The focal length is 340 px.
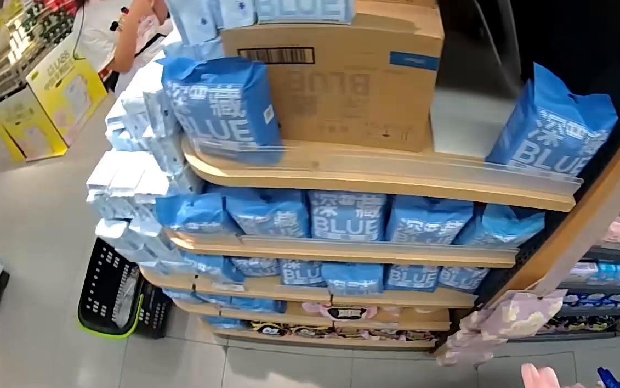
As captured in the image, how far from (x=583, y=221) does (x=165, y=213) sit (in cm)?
76.1

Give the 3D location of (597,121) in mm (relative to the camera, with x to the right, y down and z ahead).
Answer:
(359, -113, 308)

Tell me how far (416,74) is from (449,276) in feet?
2.052

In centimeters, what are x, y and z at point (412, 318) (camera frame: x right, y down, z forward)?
(36.9, 44.7, 111.8)

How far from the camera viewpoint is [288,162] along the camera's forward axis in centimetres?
47.1

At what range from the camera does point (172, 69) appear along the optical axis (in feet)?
1.308

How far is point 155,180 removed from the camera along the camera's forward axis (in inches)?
27.55

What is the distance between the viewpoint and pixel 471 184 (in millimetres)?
465

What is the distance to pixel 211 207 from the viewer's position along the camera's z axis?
1.962ft

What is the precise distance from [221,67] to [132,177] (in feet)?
1.550

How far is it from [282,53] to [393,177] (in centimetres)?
23.8

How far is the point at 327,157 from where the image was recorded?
456 mm

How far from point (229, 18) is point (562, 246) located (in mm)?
633

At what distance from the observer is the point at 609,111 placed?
0.993ft

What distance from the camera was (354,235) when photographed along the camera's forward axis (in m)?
0.651

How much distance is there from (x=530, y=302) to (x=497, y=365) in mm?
1071

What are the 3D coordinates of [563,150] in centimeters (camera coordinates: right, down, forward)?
(31.8, -7.0, 34.0)

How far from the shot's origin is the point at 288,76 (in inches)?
17.38
